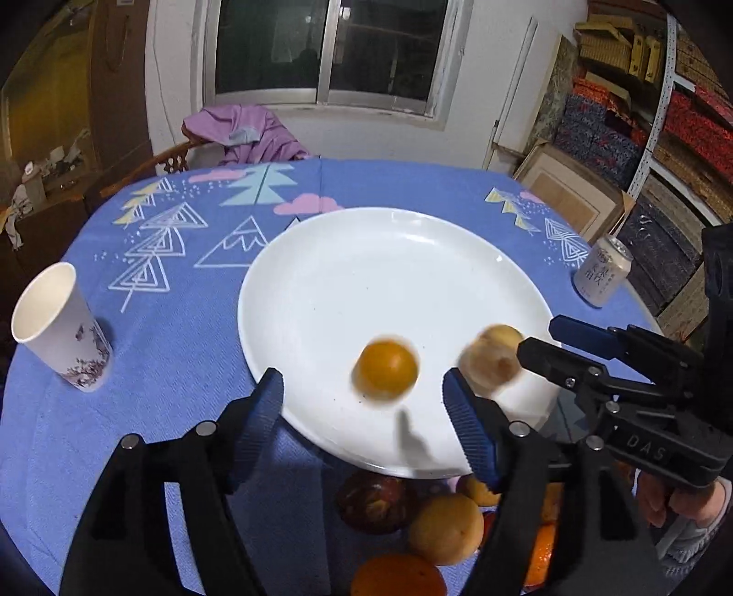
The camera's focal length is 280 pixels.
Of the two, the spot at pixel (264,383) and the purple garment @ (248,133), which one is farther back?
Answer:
The purple garment @ (248,133).
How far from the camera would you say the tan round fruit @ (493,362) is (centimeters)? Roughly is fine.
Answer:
~17cm.
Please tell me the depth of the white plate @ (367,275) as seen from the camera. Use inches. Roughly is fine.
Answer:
~10in.
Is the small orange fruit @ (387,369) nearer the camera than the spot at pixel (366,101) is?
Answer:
Yes.
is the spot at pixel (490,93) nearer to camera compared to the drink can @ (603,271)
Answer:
No.
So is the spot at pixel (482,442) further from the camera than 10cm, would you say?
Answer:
No.
